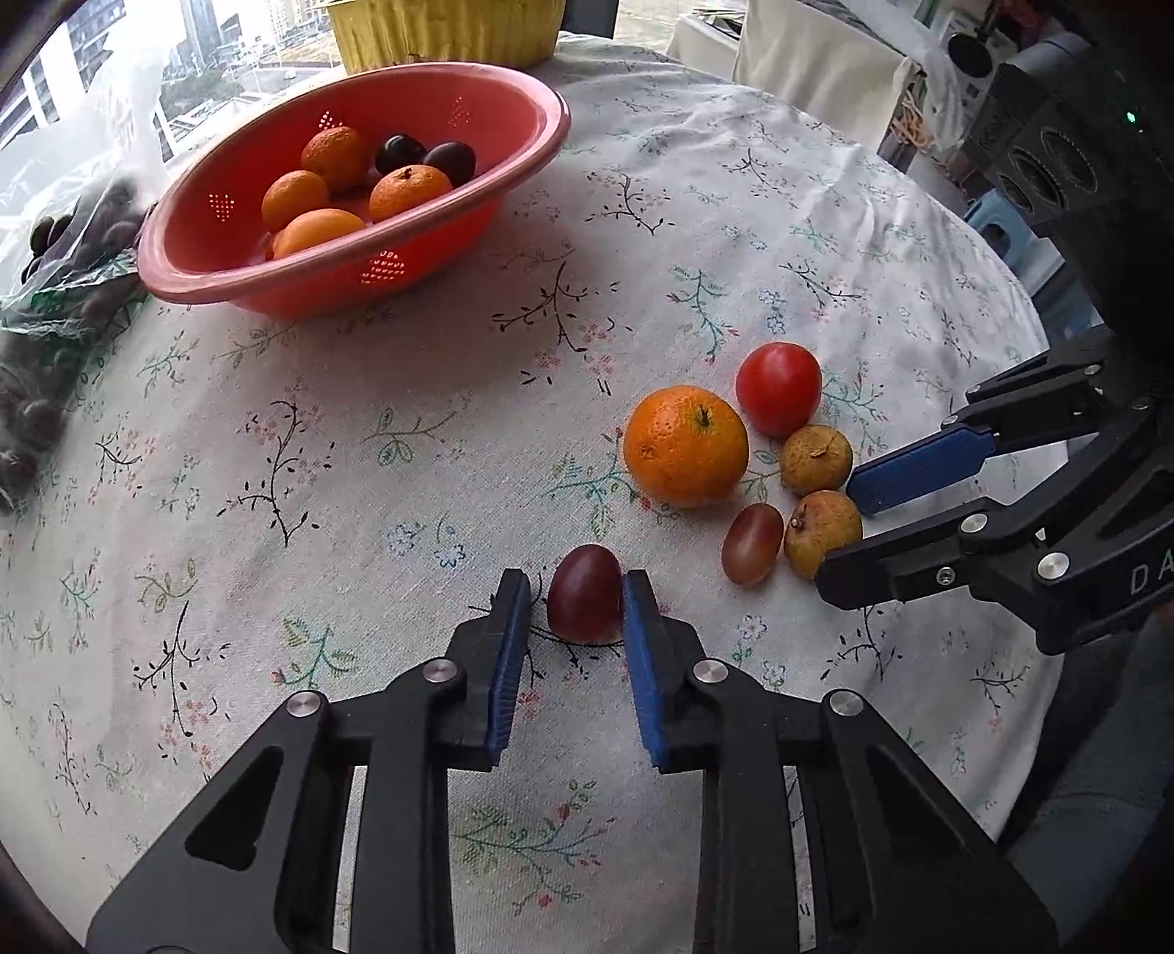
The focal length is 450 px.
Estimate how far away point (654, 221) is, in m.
0.197
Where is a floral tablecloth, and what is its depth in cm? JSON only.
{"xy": [439, 456], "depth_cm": 14.3}
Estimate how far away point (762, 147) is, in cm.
25.7
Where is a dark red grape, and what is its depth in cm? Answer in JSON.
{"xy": [585, 593], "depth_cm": 11.5}
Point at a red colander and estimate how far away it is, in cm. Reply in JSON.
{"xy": [219, 275], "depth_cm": 9.7}
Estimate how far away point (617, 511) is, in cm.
14.1
